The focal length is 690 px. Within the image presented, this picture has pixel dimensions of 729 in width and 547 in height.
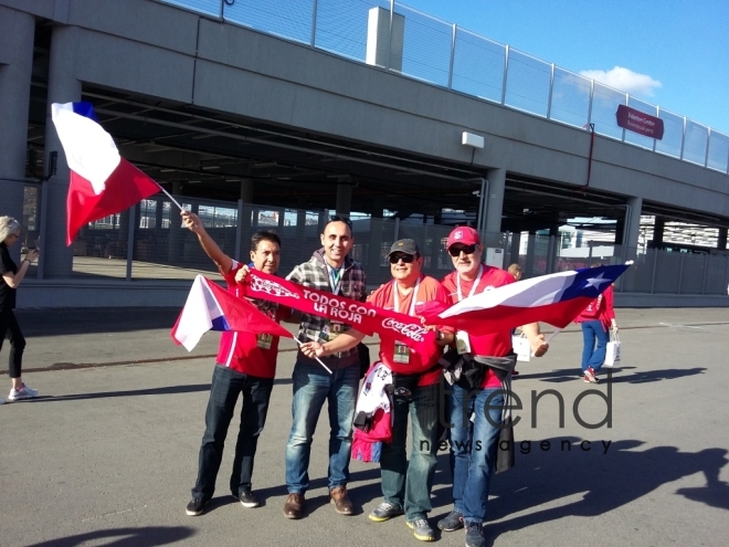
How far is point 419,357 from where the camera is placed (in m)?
4.51

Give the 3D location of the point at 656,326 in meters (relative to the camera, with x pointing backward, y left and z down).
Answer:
(-19.62, -8.35, 1.52)

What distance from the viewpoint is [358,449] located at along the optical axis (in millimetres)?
4574

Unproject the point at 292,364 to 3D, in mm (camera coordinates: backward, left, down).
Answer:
(-10336, 1089, 1363)

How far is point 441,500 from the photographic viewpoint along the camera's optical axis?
514cm

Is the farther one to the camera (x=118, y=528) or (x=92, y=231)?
(x=92, y=231)

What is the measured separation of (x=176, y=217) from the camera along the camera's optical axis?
16766 millimetres

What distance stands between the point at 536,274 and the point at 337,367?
2170 cm

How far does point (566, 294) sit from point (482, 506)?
1553 millimetres

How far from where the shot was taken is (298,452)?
462cm

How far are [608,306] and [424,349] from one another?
6.58 metres

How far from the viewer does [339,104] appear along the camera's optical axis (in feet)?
60.2

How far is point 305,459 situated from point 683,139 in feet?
96.9

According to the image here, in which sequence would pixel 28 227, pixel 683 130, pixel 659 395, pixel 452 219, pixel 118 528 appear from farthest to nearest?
1. pixel 452 219
2. pixel 683 130
3. pixel 28 227
4. pixel 659 395
5. pixel 118 528

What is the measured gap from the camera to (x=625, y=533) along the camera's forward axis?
4.71m

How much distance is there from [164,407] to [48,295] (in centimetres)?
811

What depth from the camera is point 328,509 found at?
479cm

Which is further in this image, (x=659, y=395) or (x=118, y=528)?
(x=659, y=395)

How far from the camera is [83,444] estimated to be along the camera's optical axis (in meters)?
5.80

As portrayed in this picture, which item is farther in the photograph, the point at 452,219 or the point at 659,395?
the point at 452,219

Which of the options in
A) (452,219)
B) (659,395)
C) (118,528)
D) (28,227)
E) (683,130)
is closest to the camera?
(118,528)

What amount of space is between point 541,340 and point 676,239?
5397cm

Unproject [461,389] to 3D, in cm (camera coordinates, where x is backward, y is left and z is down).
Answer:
(-462, -65, 78)
